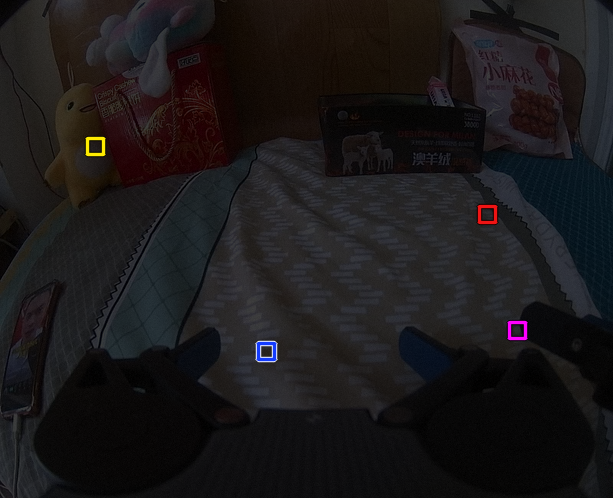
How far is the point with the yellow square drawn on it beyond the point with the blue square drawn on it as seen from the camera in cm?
Approximately 18.5 cm.

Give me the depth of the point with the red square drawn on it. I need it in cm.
Approximately 23.7 cm.

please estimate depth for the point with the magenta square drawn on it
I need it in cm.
Approximately 14.7 cm.

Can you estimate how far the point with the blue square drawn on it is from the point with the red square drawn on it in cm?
Approximately 23.3 cm.

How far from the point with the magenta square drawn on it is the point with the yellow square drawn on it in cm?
Approximately 58.7 cm.

